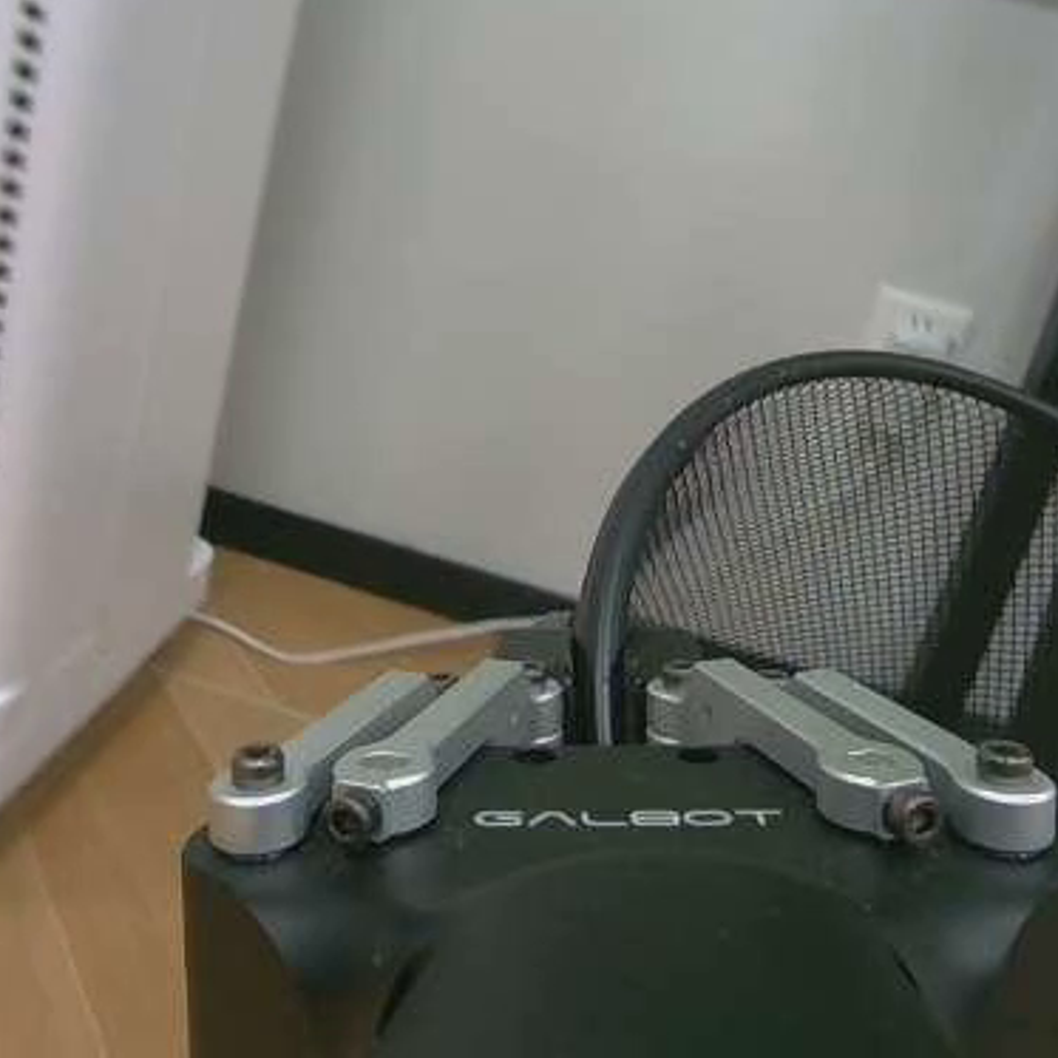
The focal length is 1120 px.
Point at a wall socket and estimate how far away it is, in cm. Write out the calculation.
Location: (931, 327)
Opposite edges: (871, 313), (967, 338)
Apparent size = √((967 - 871)² + (338 - 313)²) = 99 px
True size ≈ 8.6 cm
Distance from the camera = focal length · true size / apparent size = 1120 · 8.6 / 99 = 97.3 cm
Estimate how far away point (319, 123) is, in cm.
104.0
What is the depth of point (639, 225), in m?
1.016
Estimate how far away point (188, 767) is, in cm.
82.5
